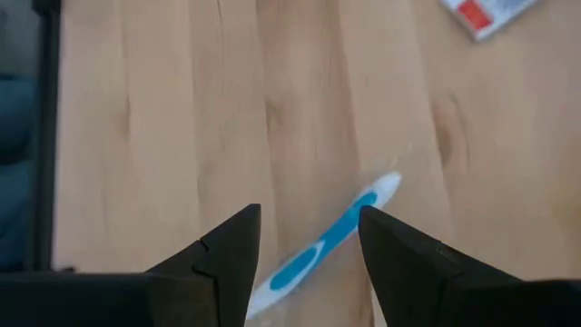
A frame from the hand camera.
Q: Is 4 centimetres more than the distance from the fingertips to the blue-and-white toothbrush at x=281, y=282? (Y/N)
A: N
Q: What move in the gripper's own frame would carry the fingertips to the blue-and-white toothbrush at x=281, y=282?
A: 1.4 centimetres to the left, then 5.2 centimetres down, then 2.2 centimetres forward
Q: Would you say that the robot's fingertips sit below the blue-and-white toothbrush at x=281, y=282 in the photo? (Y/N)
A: N
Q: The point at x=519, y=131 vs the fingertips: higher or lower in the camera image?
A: higher
